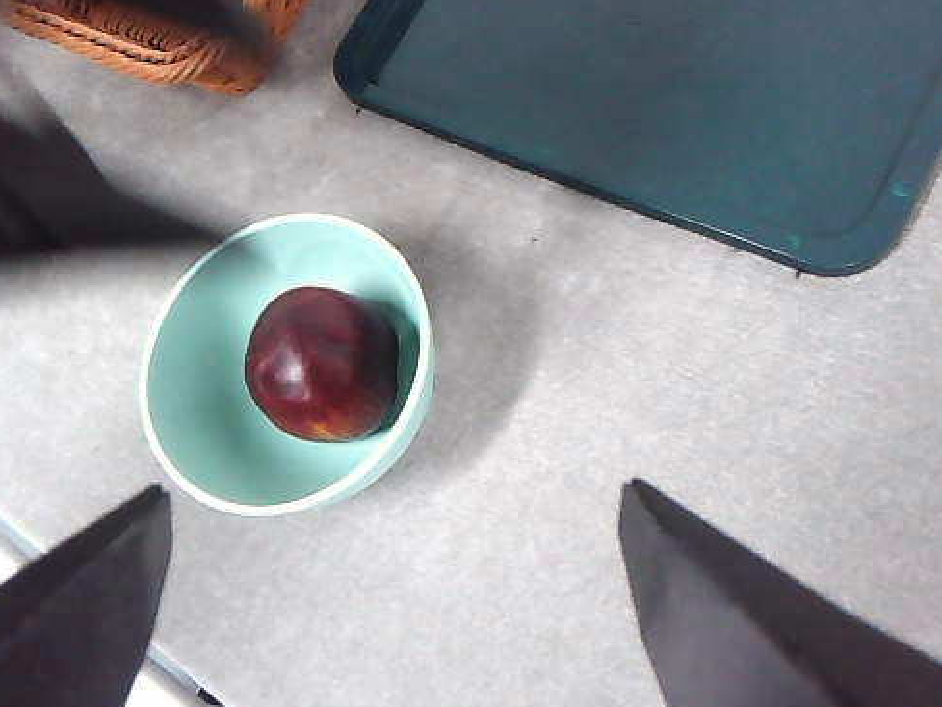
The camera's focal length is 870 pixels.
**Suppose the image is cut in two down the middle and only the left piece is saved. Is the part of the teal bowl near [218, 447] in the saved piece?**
yes

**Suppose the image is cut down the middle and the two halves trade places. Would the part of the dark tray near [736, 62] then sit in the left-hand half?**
yes

